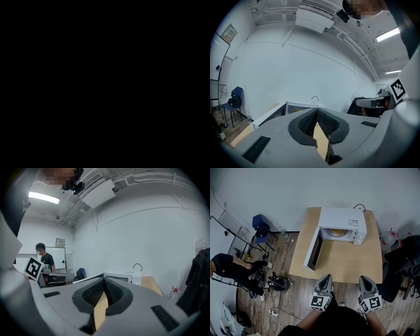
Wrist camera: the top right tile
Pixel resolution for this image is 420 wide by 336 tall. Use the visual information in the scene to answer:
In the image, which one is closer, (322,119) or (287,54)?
(322,119)

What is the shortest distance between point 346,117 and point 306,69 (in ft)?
3.44

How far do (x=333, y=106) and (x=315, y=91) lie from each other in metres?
0.68

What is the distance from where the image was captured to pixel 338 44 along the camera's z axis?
56.66 inches

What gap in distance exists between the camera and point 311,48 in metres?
1.08

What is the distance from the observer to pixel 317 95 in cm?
107.2

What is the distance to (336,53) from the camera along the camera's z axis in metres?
1.35

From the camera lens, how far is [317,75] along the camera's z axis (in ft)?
3.57

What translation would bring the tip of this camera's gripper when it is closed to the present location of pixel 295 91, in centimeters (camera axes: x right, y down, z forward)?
(-39.8, 10.0, 80.9)

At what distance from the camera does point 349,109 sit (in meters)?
0.71

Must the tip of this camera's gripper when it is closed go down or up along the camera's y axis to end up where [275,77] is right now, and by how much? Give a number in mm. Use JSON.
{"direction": "up", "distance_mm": 180}

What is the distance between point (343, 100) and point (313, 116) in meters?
1.57

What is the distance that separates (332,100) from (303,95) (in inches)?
29.41

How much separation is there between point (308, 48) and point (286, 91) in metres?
1.06

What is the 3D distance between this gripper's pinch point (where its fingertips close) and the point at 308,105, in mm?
409

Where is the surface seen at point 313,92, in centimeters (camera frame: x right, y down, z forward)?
(-3.6, 17.5, 104.6)

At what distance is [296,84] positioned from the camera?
3.062ft

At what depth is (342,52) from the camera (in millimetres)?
1470

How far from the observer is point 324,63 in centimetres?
117.5

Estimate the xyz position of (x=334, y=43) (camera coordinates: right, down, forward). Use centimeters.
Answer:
(62.7, -139.6, 135.6)

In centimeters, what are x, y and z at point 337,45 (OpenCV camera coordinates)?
(75.2, -131.8, 139.8)

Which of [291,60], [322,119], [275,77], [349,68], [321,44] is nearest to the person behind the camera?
[322,119]

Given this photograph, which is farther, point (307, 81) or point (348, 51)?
point (348, 51)

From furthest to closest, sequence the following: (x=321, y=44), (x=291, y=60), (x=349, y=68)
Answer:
(x=349, y=68) → (x=321, y=44) → (x=291, y=60)

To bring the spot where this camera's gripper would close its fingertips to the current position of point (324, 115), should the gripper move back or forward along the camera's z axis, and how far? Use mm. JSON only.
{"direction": "back", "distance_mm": 28}

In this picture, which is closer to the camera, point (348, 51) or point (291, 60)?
point (291, 60)

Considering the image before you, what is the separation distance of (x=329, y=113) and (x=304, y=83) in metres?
0.94
